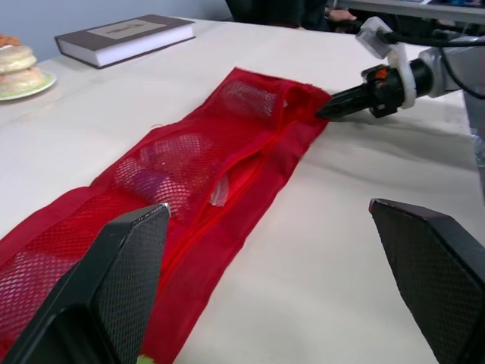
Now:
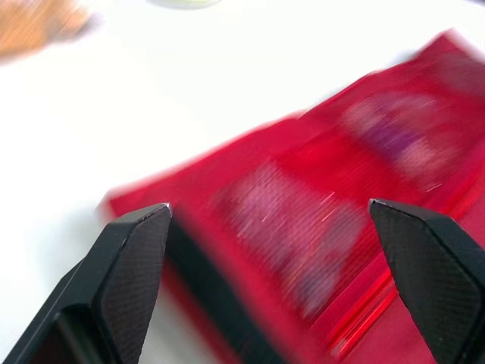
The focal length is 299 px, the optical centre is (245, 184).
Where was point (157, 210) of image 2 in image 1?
on the gripper
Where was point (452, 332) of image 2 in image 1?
on the gripper
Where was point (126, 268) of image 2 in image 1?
on the gripper
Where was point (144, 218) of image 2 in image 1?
on the gripper
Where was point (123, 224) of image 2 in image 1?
on the gripper
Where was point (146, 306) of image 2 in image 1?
on the gripper
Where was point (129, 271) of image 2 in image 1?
on the gripper
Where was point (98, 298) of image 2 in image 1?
on the gripper
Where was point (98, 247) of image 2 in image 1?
on the gripper
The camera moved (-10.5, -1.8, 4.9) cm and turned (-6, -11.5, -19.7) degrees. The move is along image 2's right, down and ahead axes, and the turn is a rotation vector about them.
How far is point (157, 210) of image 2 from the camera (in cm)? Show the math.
In image 1: it moves with the camera, so can't triangulate
Depth by eye ≈ 9.1 cm
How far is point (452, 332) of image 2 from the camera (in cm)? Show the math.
In image 1: it moves with the camera, so can't triangulate
Depth by eye ≈ 6.4 cm
